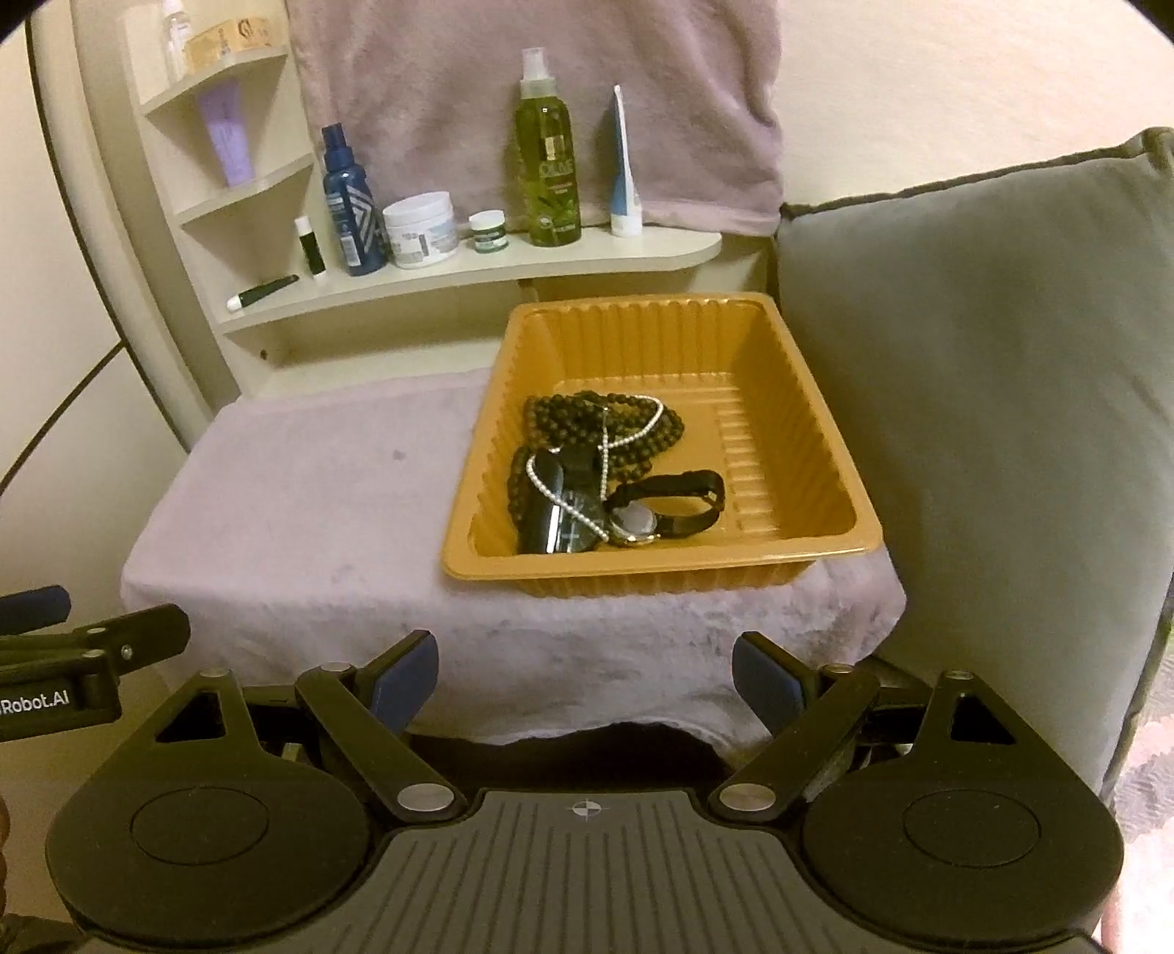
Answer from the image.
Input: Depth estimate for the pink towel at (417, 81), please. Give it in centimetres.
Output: 35.0 cm
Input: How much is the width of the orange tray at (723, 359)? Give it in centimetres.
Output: 21.0 cm
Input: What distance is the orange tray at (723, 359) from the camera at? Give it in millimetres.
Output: 435 mm
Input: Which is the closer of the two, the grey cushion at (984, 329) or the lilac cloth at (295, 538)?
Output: The grey cushion
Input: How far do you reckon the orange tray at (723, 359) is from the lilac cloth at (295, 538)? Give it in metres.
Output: 0.365 m
